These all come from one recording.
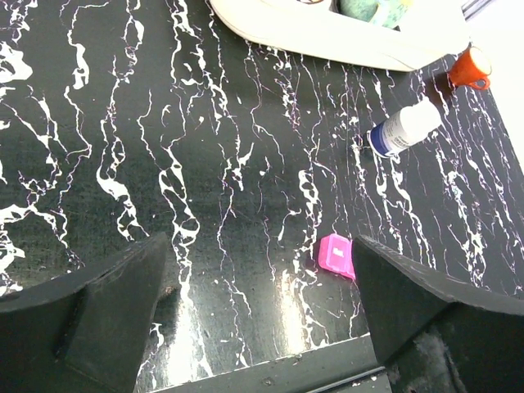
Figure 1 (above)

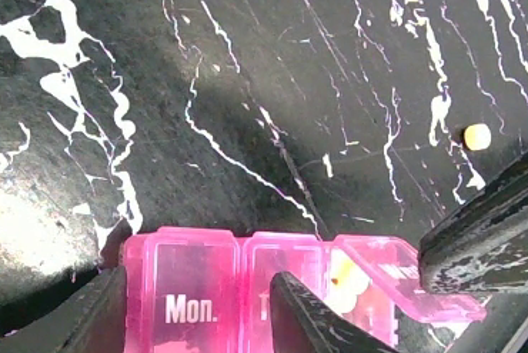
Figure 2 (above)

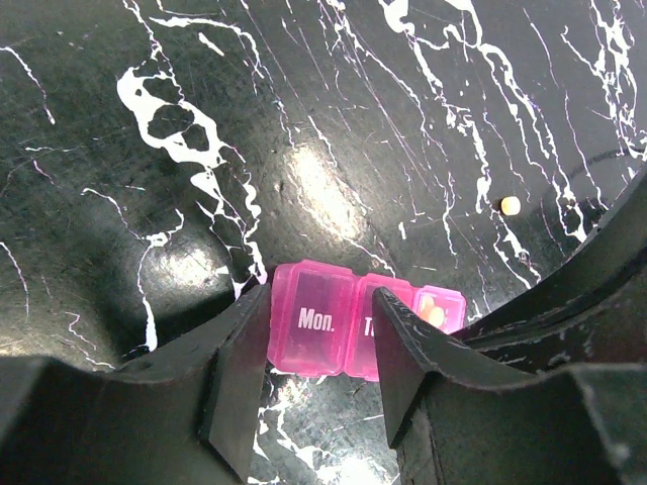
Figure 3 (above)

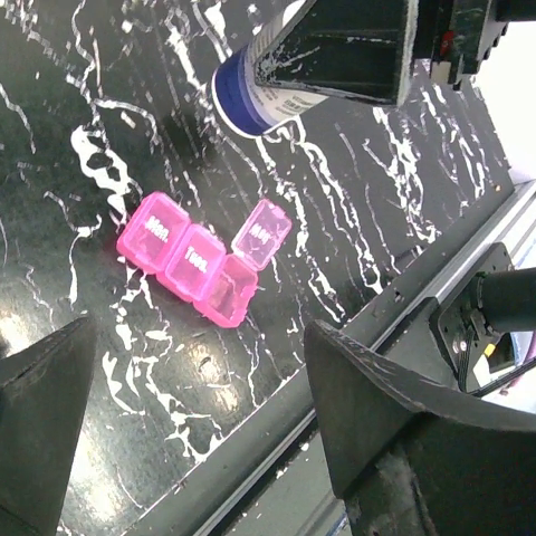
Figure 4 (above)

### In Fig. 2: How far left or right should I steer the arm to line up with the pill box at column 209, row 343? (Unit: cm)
Right by 0.3cm.

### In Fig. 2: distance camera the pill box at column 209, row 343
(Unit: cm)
14.1cm.

